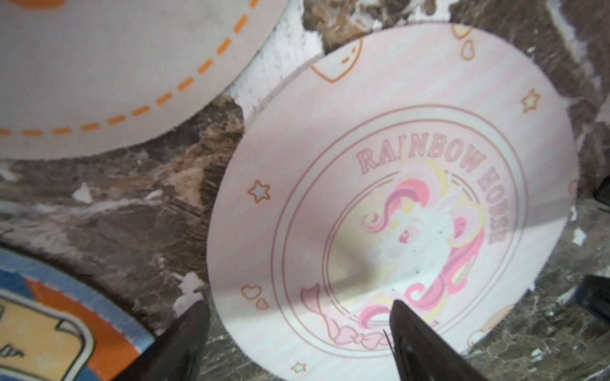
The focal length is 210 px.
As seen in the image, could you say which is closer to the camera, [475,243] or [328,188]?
[328,188]

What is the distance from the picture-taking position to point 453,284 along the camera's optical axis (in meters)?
0.117

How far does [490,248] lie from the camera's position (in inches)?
4.45

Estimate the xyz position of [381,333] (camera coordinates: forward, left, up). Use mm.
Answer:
(118, -45, -74)

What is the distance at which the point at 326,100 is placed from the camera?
2.98 inches

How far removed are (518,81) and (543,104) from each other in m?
0.018

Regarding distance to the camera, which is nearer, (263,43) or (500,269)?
(263,43)

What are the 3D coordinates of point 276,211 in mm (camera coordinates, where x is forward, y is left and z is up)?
(85, 9, -8)

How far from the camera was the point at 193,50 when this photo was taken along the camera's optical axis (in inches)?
2.47

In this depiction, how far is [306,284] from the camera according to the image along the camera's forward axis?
98 mm

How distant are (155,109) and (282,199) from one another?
49 millimetres

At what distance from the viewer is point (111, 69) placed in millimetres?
61

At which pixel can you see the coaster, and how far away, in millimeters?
[362, 165], 85 millimeters

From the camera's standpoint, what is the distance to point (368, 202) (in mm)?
90

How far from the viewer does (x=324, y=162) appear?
8.2 cm

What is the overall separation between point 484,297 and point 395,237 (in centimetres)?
7.9

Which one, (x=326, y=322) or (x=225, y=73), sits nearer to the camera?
(x=225, y=73)

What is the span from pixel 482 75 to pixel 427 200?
4.9 centimetres
